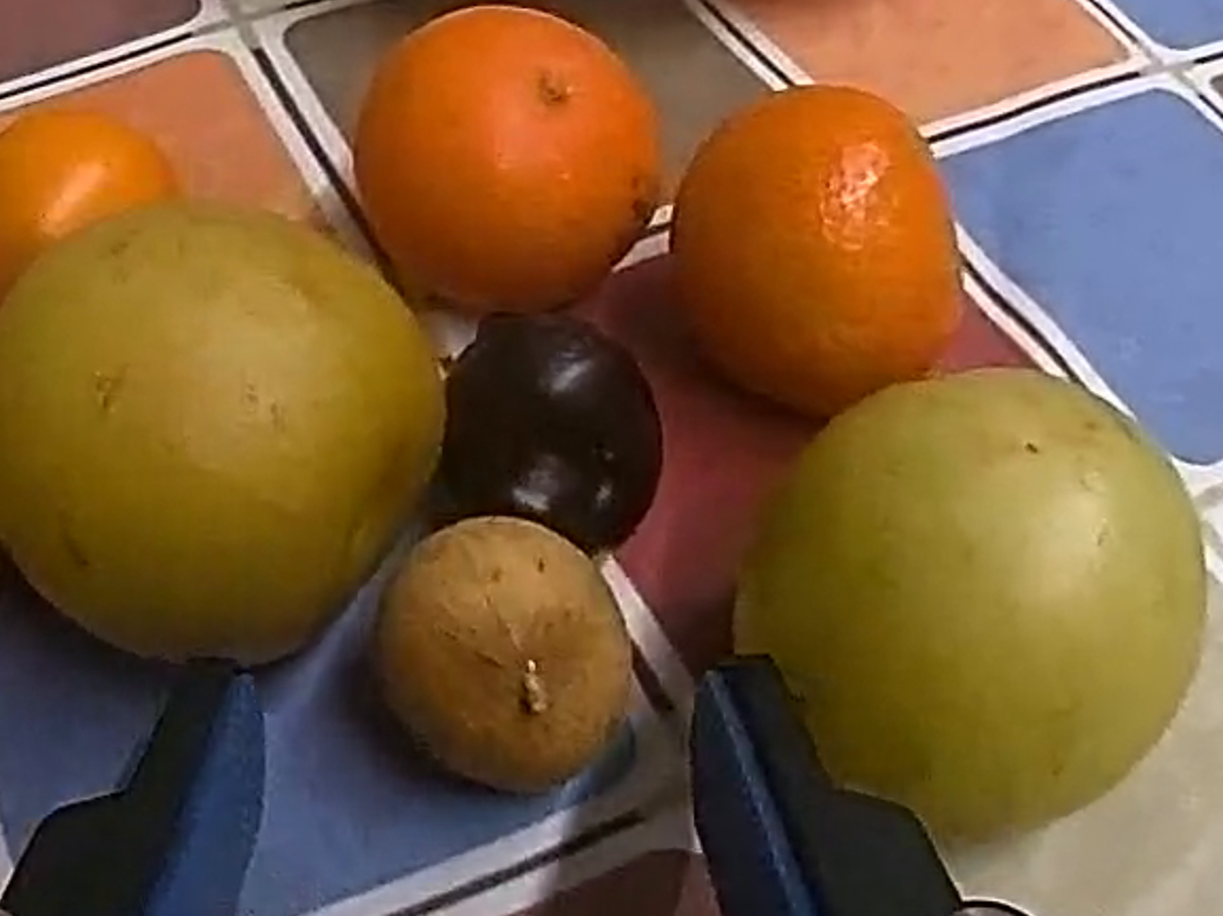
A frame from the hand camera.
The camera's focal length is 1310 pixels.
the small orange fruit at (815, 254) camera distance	0.14 metres
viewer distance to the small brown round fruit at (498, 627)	0.12 metres
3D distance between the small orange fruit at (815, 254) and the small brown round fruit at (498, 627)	0.06 metres
